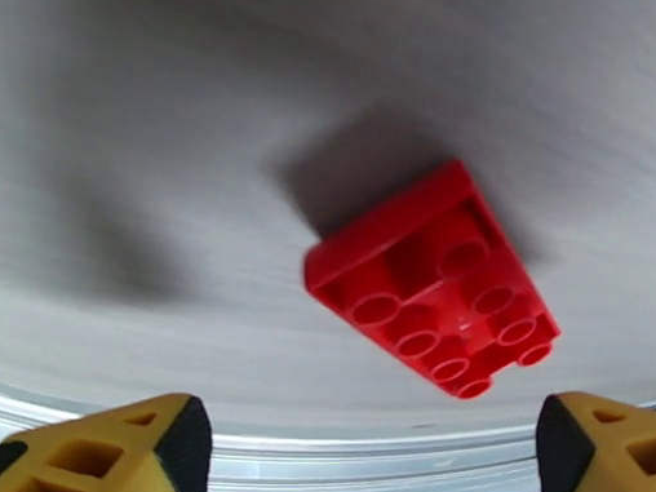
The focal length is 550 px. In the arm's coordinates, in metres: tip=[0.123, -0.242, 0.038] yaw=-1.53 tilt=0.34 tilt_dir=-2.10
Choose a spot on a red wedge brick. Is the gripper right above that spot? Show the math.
Red wedge brick: pixel (429, 300)
Spot straight below the gripper: (323, 304)
Offset right in the image ≈ 0.016 m
Offset up in the image ≈ 0.015 m
Image right, in the arm's axes = (cos(yaw), sin(yaw)) = (cos(-1.53), sin(-1.53)) = (0.041, -0.999)
Image up, in the arm's axes = (-sin(yaw), cos(yaw)) = (0.999, 0.041)
Move = offset right × image right + offset up × image up = 0.016 × (0.041, -0.999) + 0.015 × (0.999, 0.041) = (0.016, -0.015) m
Goal = tip + move = (0.123, -0.242) + (0.016, -0.015) = (0.139, -0.257) m
Distance to move = √(0.016² + (-0.015)²) = 0.022 m
Lined up (within 0.02 m)? 0.022 ≥ 0.02, so no
